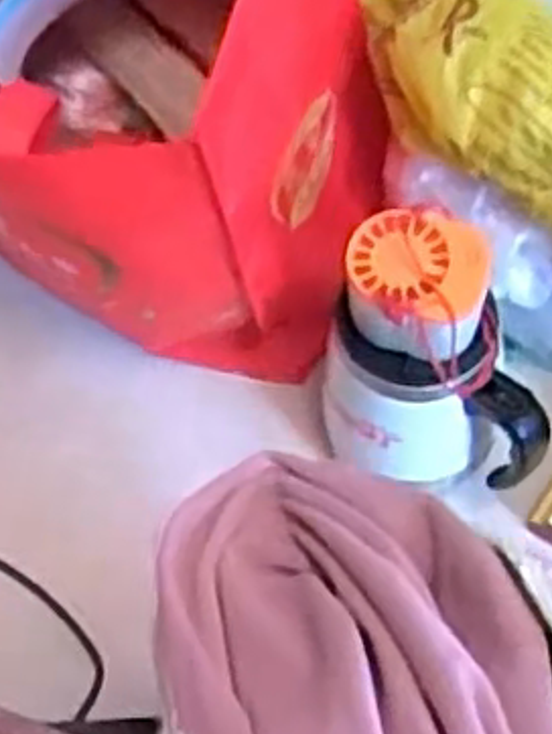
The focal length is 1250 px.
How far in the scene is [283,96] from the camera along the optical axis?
626 millimetres

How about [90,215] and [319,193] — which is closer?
[90,215]

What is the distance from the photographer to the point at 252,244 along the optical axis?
0.648m

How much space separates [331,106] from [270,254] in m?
0.087

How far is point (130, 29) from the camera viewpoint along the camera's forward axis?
0.811 metres

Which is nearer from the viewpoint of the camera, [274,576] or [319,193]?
[274,576]

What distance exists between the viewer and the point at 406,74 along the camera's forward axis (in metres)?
0.639

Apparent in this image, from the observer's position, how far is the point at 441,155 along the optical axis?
2.138ft

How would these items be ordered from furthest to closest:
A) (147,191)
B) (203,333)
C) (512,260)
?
(203,333)
(512,260)
(147,191)

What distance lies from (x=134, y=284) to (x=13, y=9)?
0.179 meters

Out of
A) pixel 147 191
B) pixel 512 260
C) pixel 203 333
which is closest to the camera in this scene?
pixel 147 191

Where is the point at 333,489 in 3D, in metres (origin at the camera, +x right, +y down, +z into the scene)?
(0.013, 0.028, 0.290)

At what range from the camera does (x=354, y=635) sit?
0.827 ft

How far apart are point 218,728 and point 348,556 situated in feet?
0.160

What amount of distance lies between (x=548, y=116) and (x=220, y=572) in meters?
0.392

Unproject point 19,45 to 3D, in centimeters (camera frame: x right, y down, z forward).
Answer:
(-15.6, -19.5, 74.9)

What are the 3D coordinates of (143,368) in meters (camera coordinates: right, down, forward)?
(-0.091, 0.001, 0.846)

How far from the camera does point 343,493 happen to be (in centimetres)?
28.8

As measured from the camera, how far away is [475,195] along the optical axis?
0.657 metres

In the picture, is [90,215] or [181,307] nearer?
[90,215]

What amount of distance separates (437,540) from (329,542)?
24 mm

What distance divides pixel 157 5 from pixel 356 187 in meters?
0.187

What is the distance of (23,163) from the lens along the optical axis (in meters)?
0.580
